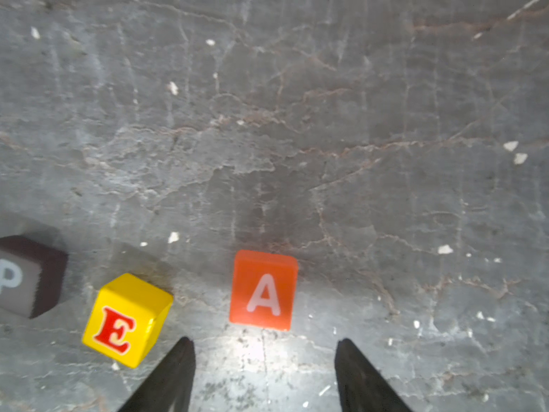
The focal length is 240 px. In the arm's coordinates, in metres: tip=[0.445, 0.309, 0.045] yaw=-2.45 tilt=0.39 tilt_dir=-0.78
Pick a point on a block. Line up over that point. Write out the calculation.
Block: at (264, 290)
Going straight down, the gripper lands at: (271, 333)
Error right in the image: about -0.003 m
Error up in the image: about 0.018 m
Image right, in the arm's axes = (cos(yaw), sin(yaw)) = (cos(-2.45), sin(-2.45)) = (-0.770, -0.638)
Image up, in the arm's axes = (-sin(yaw), cos(yaw)) = (0.638, -0.770)
Move = error right * image right + error up * image up = -0.003 * (-0.770, -0.638) + 0.018 * (0.638, -0.770) = (0.014, -0.012) m
Target = tip + move = (0.445, 0.309) + (0.014, -0.012) = (0.459, 0.297) m
Distance to move = sqrt(0.014^2 + (-0.012)^2) = 0.018 m
Lined up before moving (within 0.02 m)? 0.018 < 0.02, so yes
